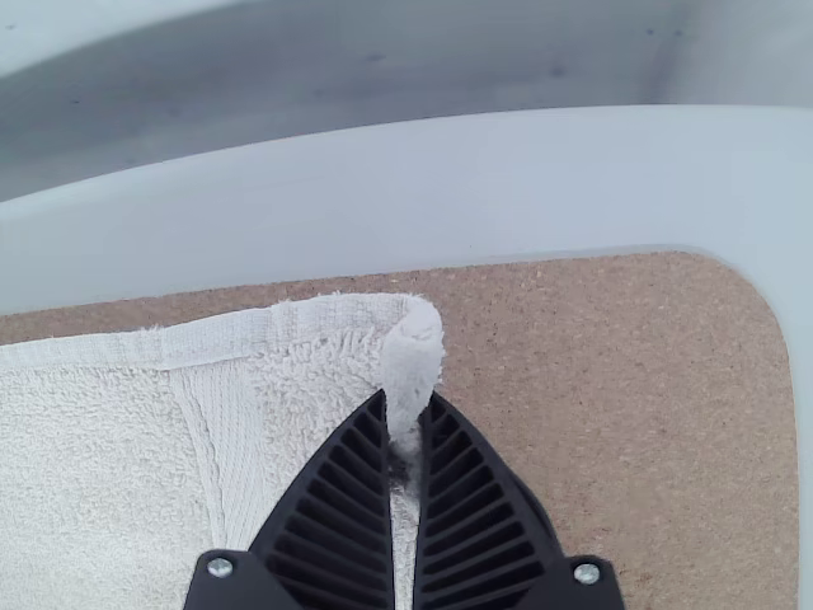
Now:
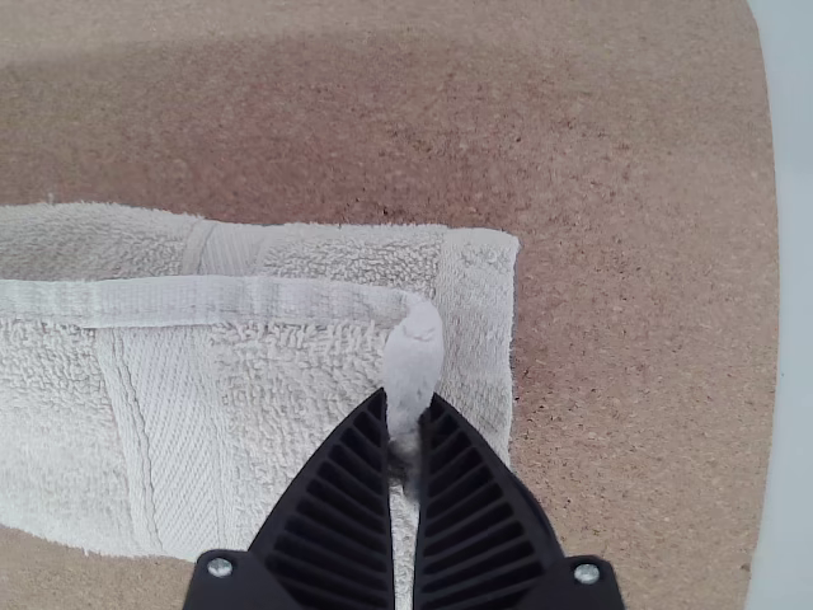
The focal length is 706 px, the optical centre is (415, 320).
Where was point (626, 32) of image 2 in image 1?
[643, 429]
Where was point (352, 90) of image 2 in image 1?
hidden
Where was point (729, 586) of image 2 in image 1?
out of view
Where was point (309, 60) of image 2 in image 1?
hidden
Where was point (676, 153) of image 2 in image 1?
[698, 560]
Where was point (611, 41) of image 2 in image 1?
[627, 448]
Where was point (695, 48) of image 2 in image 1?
[719, 420]
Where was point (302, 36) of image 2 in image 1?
hidden
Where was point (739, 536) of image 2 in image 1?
out of view
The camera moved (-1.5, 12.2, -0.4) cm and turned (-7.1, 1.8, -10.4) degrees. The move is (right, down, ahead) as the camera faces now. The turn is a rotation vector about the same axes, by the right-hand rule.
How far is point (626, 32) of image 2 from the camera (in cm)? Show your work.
Same point in image 1: (643, 429)
Lens distortion: too large to triangulate
Depth ~ 21.9 cm
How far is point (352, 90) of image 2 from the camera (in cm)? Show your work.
Same point in image 1: hidden, so can't triangulate
Depth ~ 21.6 cm
